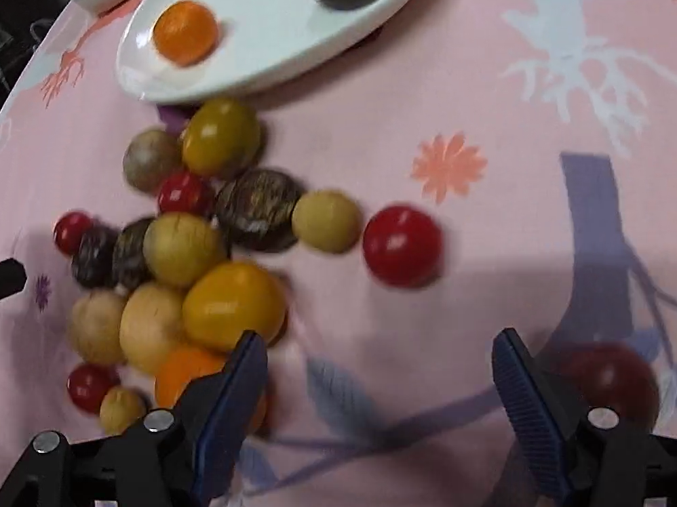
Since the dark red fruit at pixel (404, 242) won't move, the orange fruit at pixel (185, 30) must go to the right in the image to meet it.
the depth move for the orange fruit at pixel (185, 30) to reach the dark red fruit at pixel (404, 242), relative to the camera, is closer
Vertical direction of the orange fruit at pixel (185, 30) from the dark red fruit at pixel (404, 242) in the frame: up
